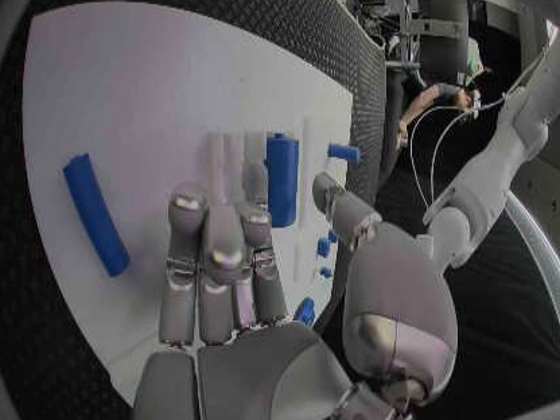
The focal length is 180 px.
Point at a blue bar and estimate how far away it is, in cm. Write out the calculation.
Location: (282, 178)
Edge pixels: (268, 181), (298, 181)
Span in the image = 298 - 268 = 30 px
Actual span ≈ 2.4 cm
Depth = focal length · actual span / span in the image = 180 · 2.4 / 30 = 14.4 cm
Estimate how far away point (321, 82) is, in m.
0.195
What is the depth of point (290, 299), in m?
0.248
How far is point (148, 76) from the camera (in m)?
0.067
